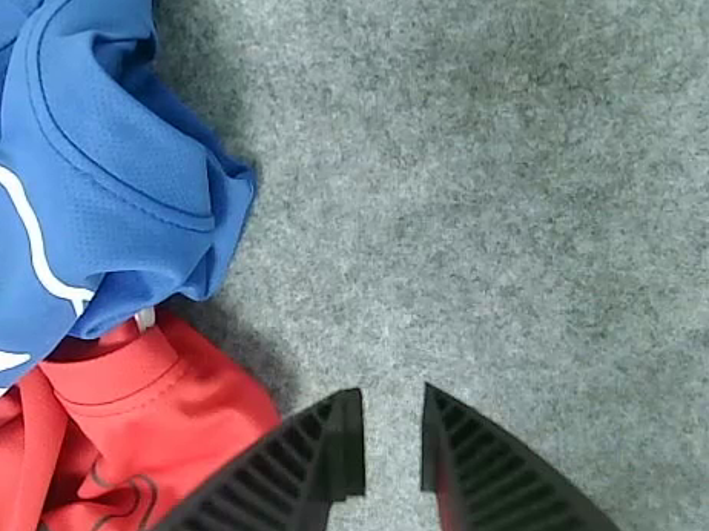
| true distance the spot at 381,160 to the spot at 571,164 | 65 millimetres |
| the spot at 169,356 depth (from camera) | 221 millimetres |
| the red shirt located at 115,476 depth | 240 millimetres |
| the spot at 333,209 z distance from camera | 246 millimetres |
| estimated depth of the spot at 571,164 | 234 millimetres |
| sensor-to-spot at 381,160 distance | 242 millimetres |
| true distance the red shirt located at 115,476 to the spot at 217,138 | 120 millimetres |
